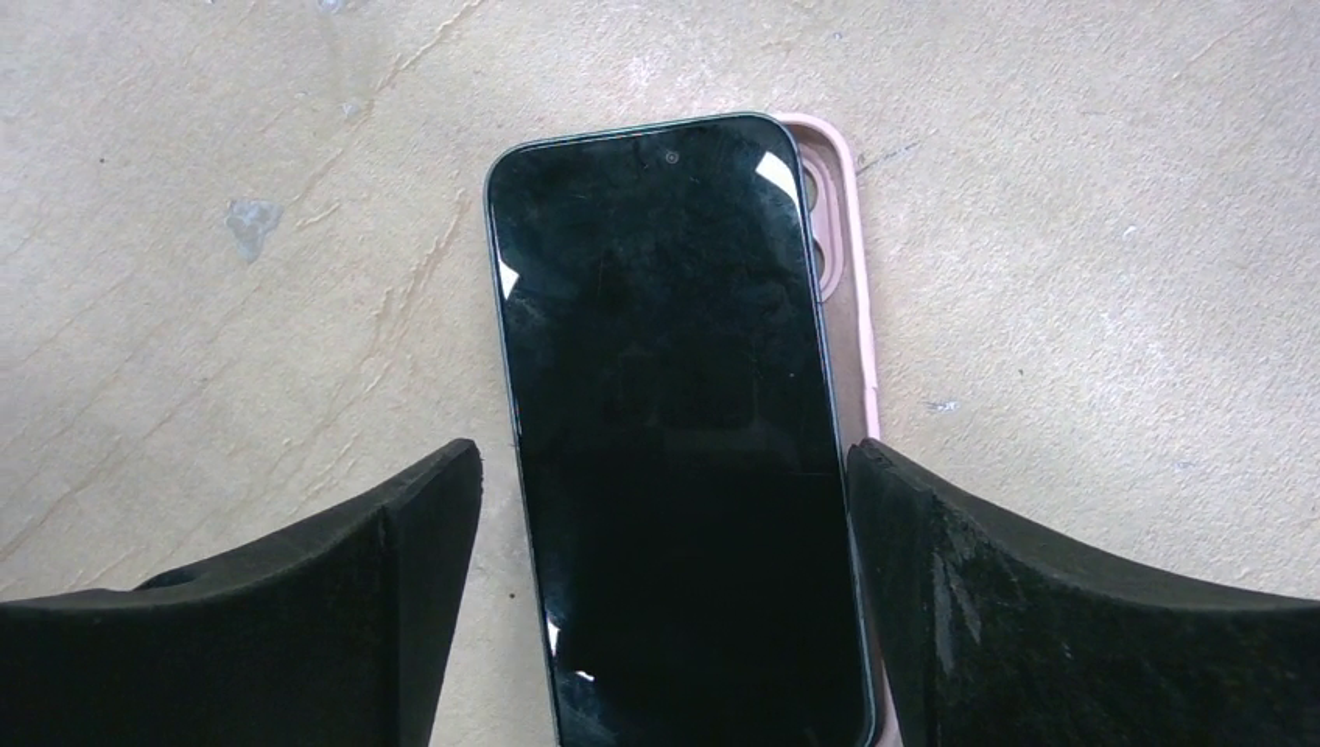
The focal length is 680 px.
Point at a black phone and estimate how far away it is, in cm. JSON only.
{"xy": [681, 459], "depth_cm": 15.8}
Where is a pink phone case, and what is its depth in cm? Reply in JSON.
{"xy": [822, 147], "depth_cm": 16.5}
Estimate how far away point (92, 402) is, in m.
0.189
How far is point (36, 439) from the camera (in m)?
0.191
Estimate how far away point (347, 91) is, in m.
0.181
